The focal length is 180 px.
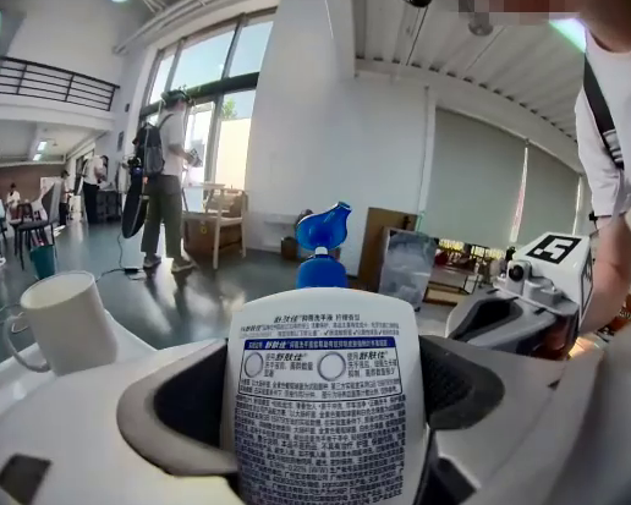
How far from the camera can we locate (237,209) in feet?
7.246

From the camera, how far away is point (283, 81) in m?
2.045

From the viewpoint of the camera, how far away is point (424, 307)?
6.558 ft

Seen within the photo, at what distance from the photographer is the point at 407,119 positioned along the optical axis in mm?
1955

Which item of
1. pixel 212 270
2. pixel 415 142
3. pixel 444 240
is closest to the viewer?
pixel 212 270

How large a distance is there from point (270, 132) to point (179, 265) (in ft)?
6.699

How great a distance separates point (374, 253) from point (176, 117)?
102.13 inches

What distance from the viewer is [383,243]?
6.875 ft

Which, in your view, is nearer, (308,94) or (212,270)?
(212,270)

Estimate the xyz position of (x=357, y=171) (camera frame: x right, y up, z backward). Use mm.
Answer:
(540, 1042, -2233)

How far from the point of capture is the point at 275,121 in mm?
2212

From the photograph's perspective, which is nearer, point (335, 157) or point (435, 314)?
point (435, 314)

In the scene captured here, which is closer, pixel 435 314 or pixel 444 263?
pixel 435 314

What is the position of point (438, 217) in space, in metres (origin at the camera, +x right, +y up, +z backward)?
(1.723, 0.499, -2.282)

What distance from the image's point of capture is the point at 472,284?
210.9 centimetres

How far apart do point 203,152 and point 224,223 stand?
7.188 feet

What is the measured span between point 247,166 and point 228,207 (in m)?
0.694

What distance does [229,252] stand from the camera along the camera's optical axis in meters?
2.183

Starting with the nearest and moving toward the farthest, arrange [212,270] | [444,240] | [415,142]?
[212,270] → [415,142] → [444,240]

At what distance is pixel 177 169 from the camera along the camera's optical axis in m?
1.266

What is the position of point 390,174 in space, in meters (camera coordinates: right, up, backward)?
(0.964, 1.011, -2.172)

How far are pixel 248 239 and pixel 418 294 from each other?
2.284 metres

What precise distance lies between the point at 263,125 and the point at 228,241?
1686 mm
